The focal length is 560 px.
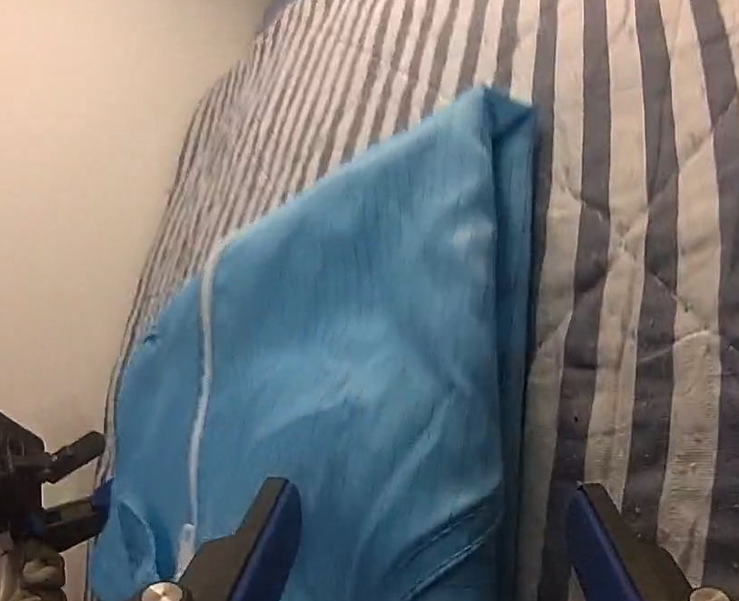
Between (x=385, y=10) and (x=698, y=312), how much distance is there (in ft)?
1.04

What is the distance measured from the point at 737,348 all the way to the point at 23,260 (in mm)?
677

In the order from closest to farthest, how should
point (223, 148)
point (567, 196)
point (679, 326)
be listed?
point (679, 326) → point (567, 196) → point (223, 148)

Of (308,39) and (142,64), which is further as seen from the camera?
(142,64)

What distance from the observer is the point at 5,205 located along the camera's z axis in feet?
1.84

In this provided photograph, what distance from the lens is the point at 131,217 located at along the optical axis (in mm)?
659

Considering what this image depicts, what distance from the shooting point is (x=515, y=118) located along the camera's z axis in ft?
0.65

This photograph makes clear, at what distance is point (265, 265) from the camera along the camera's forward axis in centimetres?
25.3

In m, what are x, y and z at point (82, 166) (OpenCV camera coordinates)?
(-0.360, -0.169, 0.624)

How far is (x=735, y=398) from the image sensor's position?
0.374 feet

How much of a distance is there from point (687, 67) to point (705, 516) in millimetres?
140

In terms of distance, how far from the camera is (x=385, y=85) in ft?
1.02

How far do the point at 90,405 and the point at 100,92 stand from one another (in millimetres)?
393

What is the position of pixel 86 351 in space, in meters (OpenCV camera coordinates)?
(-0.337, 0.055, 0.608)

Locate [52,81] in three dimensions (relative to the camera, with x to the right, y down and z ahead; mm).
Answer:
(-411, -283, 601)

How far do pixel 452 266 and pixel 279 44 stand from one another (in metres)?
0.48

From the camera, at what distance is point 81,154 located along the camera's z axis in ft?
2.05

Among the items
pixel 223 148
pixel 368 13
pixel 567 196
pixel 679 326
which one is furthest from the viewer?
pixel 223 148

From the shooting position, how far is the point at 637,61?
0.563ft

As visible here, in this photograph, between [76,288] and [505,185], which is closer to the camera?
[505,185]

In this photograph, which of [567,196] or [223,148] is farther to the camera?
[223,148]

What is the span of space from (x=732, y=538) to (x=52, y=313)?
2.192 feet

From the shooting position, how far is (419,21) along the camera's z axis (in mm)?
311
